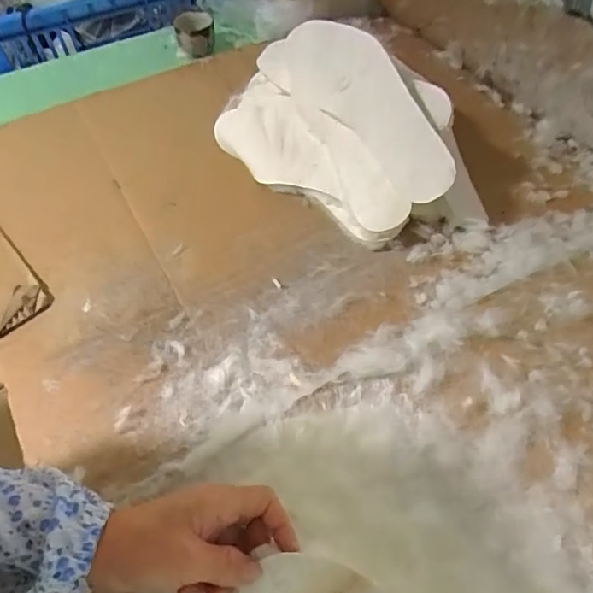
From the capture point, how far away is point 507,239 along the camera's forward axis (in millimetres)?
543

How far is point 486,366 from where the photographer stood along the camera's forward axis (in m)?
0.409

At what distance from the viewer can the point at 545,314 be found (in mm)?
438

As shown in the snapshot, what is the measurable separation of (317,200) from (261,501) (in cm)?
36.6

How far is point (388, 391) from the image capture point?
421 millimetres

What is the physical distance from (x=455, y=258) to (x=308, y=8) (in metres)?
0.553

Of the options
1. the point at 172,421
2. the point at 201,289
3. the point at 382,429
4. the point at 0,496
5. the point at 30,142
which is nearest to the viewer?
the point at 0,496

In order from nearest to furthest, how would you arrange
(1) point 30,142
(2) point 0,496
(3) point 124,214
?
1. (2) point 0,496
2. (3) point 124,214
3. (1) point 30,142

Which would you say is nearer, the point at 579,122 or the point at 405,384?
the point at 405,384

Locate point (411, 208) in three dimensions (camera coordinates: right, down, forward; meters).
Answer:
(0.125, -0.095, 0.541)

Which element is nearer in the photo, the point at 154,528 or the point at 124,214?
the point at 154,528

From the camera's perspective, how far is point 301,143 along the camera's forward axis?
23.64 inches

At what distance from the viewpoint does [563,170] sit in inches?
26.03

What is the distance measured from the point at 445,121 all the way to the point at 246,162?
0.254m

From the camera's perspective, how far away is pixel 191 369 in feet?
1.604

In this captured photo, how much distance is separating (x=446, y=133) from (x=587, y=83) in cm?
20.1

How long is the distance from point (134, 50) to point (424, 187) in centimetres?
62.9

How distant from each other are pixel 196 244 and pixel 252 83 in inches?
10.43

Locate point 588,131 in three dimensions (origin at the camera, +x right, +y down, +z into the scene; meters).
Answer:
(0.381, -0.216, 0.650)

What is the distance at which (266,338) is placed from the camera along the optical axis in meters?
0.502

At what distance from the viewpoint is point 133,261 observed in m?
0.564

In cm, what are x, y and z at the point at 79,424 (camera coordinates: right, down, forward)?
(-19.8, 11.7, 45.5)

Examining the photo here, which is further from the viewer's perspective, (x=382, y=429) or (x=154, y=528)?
(x=382, y=429)
